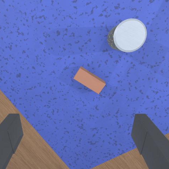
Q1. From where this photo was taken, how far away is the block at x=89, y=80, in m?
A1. 0.400m

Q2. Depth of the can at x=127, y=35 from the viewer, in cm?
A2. 28.3cm

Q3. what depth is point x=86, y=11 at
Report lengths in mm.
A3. 382mm

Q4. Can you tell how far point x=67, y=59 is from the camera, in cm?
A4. 42.4cm

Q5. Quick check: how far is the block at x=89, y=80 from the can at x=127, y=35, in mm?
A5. 163mm

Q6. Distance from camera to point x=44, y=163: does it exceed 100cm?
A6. Yep

